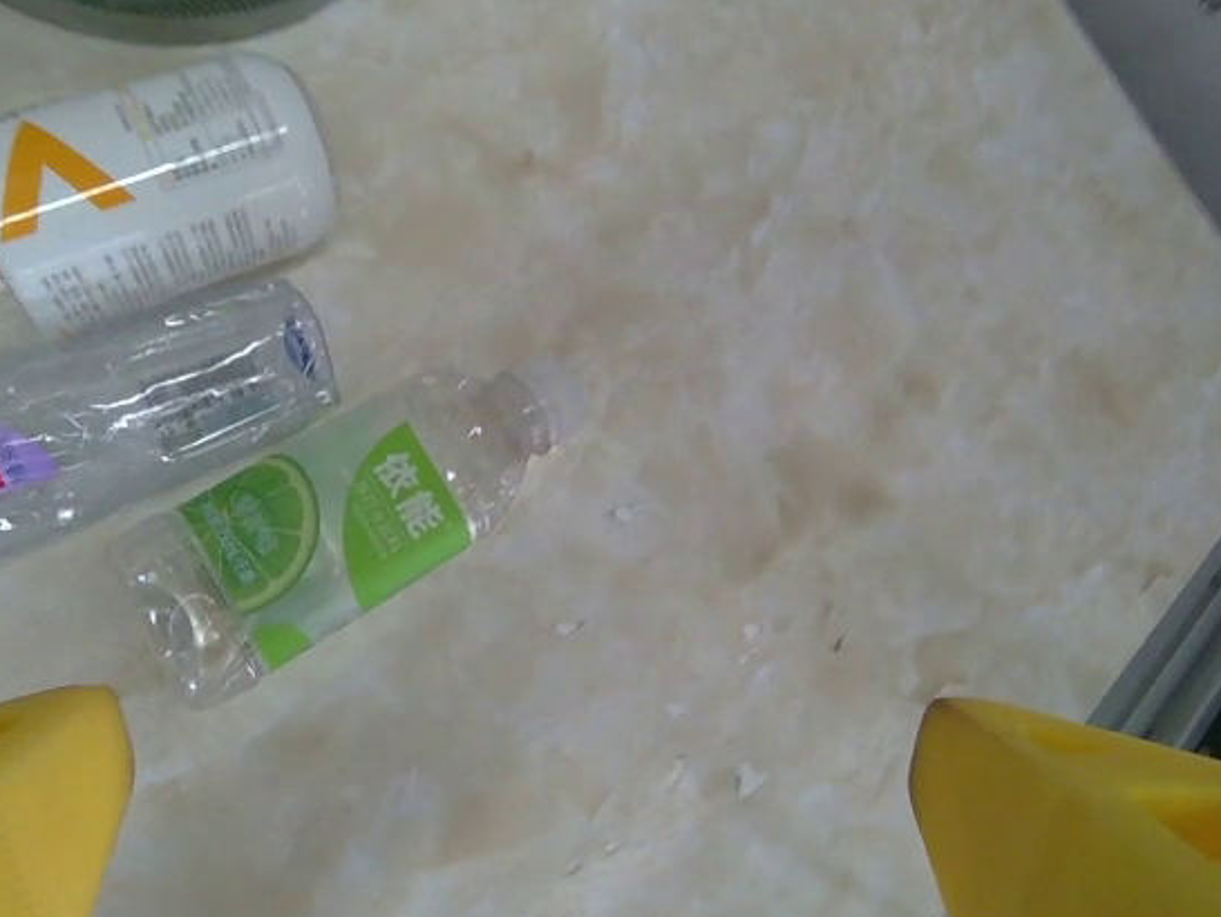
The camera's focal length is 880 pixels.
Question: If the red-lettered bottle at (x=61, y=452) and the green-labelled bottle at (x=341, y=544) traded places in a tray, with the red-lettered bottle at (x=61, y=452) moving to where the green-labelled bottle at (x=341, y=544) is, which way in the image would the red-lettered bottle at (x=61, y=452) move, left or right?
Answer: Right

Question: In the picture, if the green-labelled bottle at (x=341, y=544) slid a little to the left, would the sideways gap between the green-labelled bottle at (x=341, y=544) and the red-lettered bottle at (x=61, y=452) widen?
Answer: No

